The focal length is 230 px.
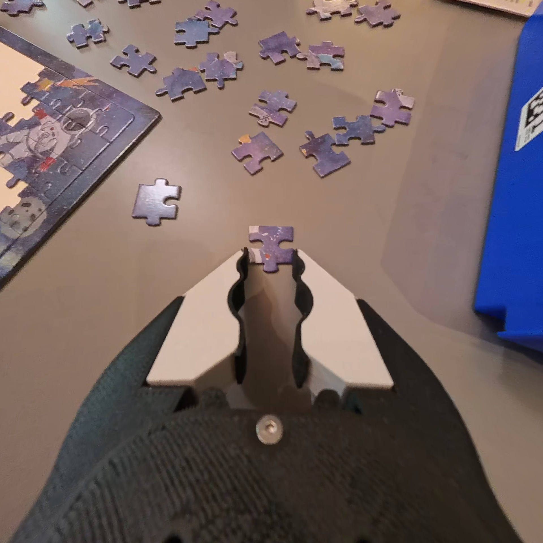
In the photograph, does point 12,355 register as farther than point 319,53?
No

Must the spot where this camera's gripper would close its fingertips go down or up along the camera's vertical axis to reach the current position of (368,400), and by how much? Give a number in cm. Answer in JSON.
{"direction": "down", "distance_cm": 4.8}

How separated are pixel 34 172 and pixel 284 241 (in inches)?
7.98

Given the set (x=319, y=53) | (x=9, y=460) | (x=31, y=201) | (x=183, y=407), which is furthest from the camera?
(x=319, y=53)

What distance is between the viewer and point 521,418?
128 mm

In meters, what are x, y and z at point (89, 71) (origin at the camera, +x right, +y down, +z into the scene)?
(-0.164, -0.180, 0.205)

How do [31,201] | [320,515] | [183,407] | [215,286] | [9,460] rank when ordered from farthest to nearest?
[31,201], [9,460], [215,286], [183,407], [320,515]

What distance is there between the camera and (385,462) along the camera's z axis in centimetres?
4.5

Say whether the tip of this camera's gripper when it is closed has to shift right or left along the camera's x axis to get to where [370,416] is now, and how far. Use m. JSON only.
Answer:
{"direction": "right", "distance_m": 0.024}

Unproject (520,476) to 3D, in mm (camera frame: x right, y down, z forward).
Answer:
(132, 108, 121)

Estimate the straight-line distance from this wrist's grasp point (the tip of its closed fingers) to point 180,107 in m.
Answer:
0.152

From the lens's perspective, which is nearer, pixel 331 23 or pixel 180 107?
pixel 180 107

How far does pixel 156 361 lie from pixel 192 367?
1.2 cm

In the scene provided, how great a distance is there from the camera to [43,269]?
0.517 feet

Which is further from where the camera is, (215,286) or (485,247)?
(485,247)

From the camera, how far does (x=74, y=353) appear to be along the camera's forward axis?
0.143m

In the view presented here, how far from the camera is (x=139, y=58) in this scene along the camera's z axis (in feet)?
0.676

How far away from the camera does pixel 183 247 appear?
16.0 cm

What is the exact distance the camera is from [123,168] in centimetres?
17.8

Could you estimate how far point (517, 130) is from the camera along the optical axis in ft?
0.521

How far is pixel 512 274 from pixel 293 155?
0.155m

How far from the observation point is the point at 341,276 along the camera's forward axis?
152 millimetres

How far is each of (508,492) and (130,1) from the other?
18.80 inches

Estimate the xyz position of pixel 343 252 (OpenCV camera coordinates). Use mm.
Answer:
(49, -13, 156)

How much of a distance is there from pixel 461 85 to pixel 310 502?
0.290 metres

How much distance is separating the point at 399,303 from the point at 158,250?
16.6cm

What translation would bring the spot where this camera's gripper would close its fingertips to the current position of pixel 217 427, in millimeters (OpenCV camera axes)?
(-12, 49, -103)
